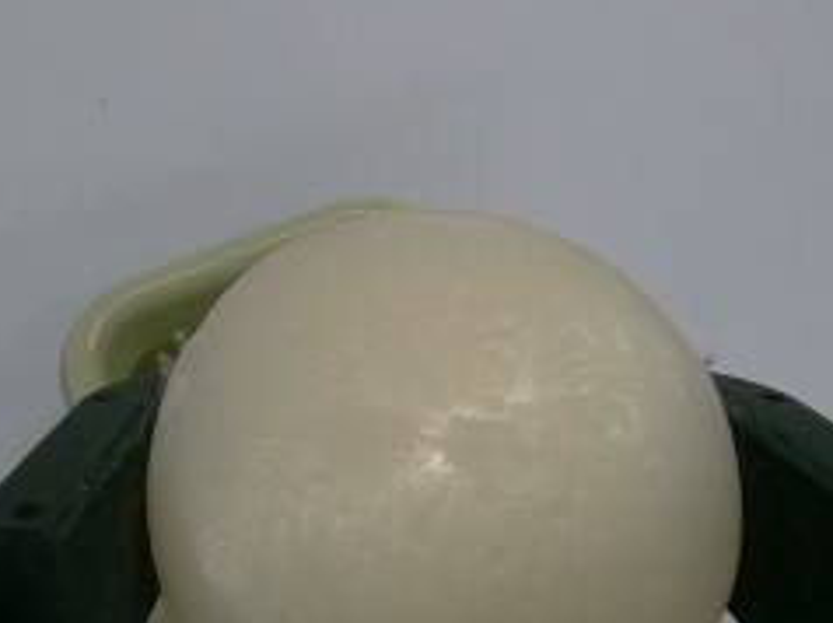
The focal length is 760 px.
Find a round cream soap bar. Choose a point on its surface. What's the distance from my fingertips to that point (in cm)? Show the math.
Where the fingertips would meet: at (415, 428), depth ≈ 11.4 cm
Round cream soap bar: at (446, 498), depth ≈ 6.5 cm
Ahead = object depth - fingertip depth = 6.5 - 11.4 = -4.9 cm
Right of the fingertips ≈ -0.1 cm
Down from the fingertips ≈ 0.3 cm
Distance = √(ahead² + right² + down²) = √((-4.9)² + (-0.1)² + 0.3²) = 4.9 cm
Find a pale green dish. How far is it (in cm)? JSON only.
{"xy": [134, 323], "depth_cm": 15.2}
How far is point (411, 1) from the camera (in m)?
0.241
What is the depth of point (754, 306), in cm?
19.3
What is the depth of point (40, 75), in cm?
22.1
